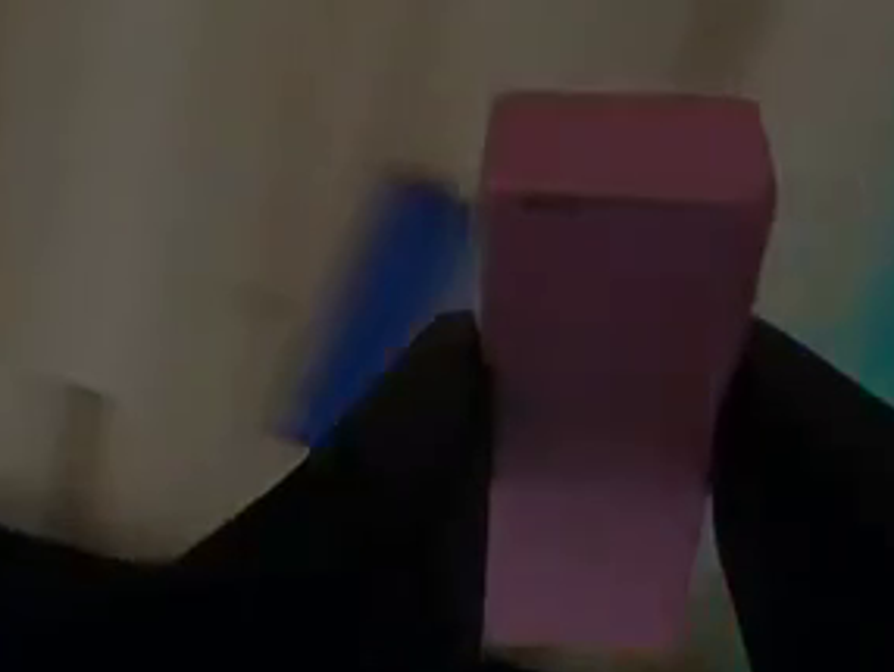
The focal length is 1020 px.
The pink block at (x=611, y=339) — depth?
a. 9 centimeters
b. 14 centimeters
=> a
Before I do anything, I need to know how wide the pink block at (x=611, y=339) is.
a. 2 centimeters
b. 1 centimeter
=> a
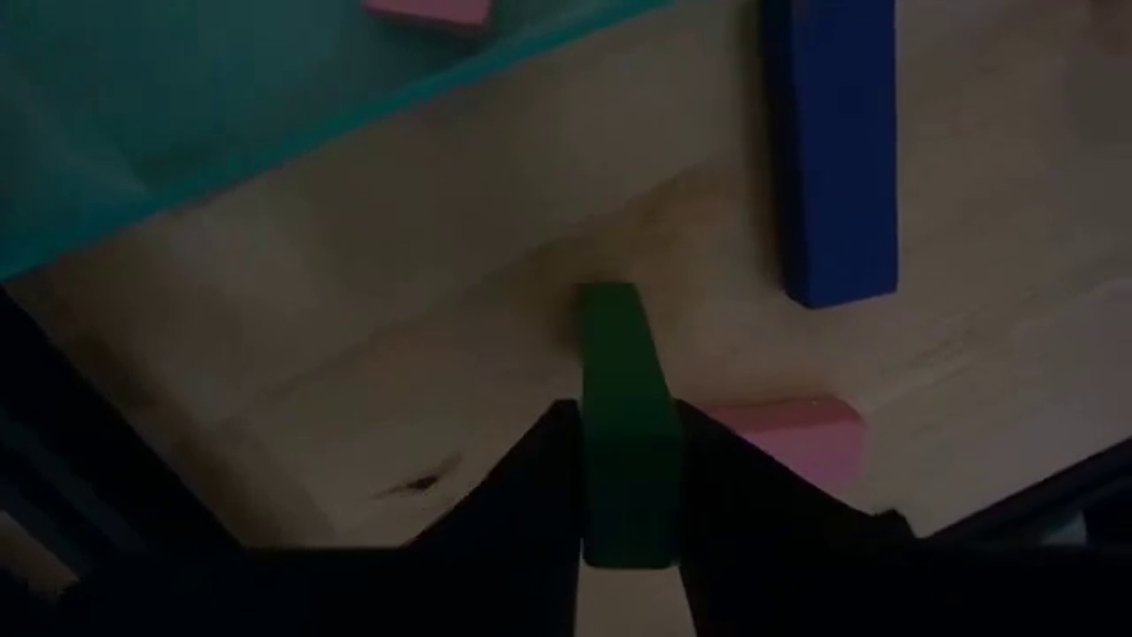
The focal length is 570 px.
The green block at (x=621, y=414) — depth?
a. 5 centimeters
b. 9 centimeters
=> b
